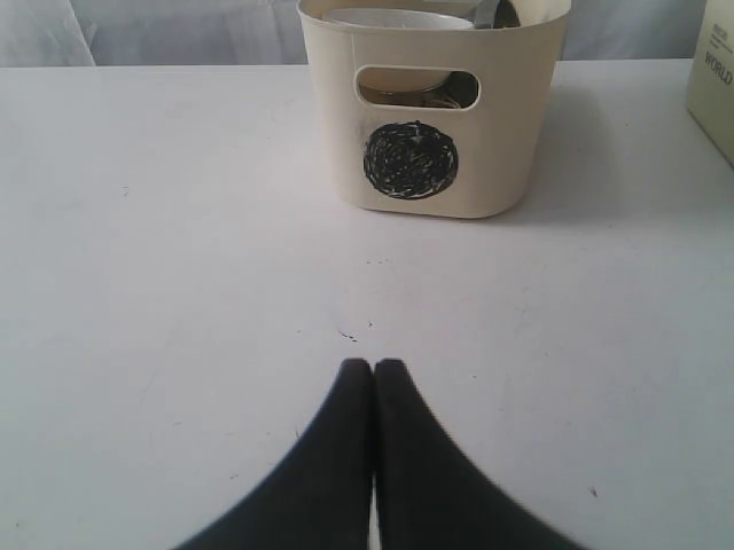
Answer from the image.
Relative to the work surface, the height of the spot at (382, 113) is 87 millimeters.
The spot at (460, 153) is 61 millimeters above the work surface.
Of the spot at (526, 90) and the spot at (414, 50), the spot at (526, 90) is lower.
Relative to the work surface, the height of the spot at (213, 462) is 0 millimeters.
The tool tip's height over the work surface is 148 millimeters.
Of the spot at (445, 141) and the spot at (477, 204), the spot at (445, 141) is higher.
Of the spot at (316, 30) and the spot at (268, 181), the spot at (316, 30) is higher.
